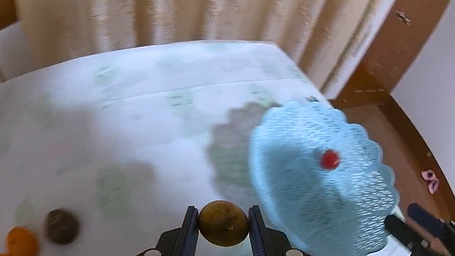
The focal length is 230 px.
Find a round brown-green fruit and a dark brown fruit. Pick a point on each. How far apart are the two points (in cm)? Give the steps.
Round brown-green fruit: pixel (223, 224), depth ~ 11.0 cm
Dark brown fruit: pixel (62, 226), depth ~ 17.4 cm
Offset across the image ~ 16.4 cm
Depth offset = 17.4 - 11.0 = 6.4 cm
Total distance = sqrt(offset across the image**2 + depth offset**2) = sqrt(16.4**2 + 6.4**2) = 17.6 cm
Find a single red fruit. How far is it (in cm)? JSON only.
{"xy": [330, 159], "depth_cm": 28.4}
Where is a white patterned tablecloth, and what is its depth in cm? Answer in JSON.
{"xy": [138, 140], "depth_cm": 26.8}
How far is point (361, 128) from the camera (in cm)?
28.4
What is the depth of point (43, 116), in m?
0.26
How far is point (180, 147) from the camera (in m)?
0.28
